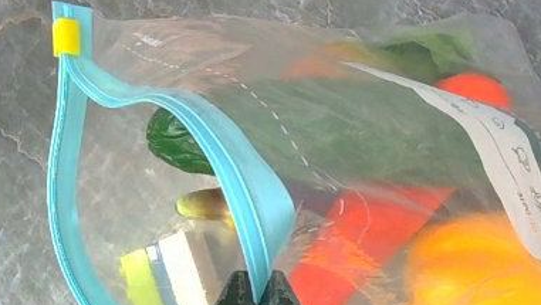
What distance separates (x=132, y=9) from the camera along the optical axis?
44.2 cm

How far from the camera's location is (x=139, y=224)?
41.9 cm

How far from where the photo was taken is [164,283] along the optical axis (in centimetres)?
37.3

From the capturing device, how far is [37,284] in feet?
1.43

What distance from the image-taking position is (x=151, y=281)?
0.38 meters

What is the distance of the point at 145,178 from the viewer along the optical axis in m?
0.42

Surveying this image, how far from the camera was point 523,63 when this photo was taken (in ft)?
1.19

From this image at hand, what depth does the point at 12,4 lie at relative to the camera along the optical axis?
1.546ft

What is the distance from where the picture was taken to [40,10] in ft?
1.52
